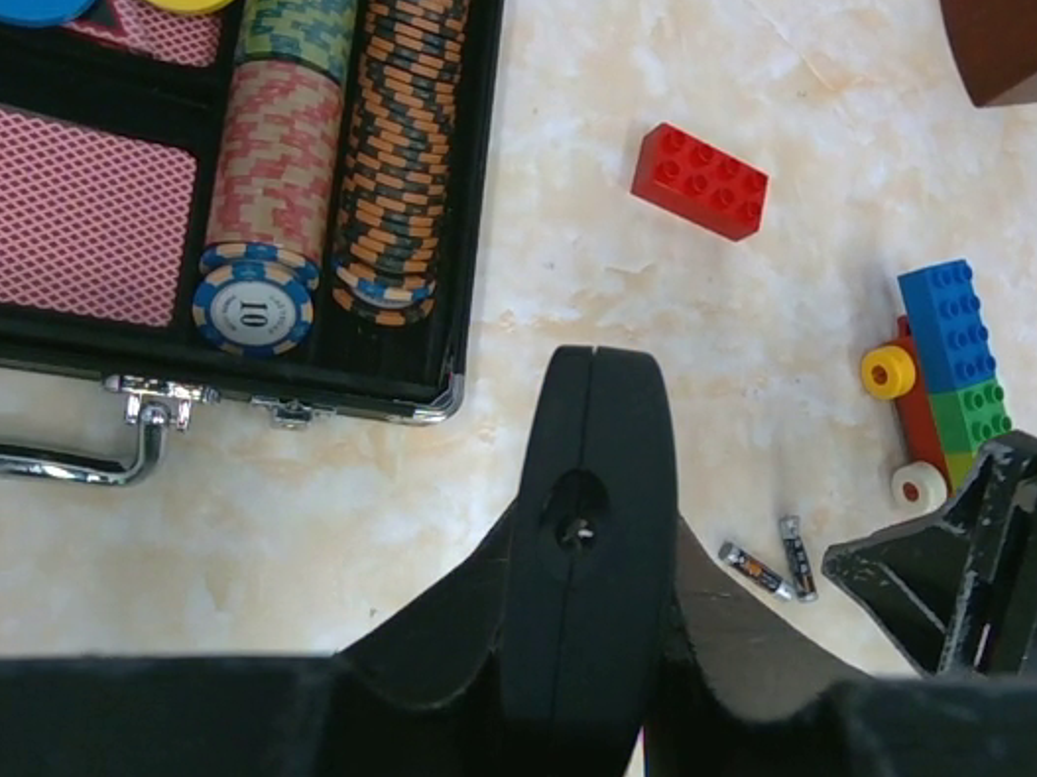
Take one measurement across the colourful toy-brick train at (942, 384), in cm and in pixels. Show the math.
True span ≈ 5.3 cm
Endpoints: (890, 399), (994, 370)
Span in the image = √((994 − 890)² + (399 − 370)²) = 108 px
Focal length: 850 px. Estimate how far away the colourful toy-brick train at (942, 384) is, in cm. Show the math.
Depth = focal length × true span / span in the image = 850 × 5.3 / 108 = 41.7 cm
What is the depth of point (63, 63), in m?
0.29
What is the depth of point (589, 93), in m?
0.41
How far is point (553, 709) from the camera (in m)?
0.07
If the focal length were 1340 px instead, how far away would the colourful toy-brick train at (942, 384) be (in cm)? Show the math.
Depth = focal length × true span / span in the image = 1340 × 5.3 / 108 = 65.8 cm
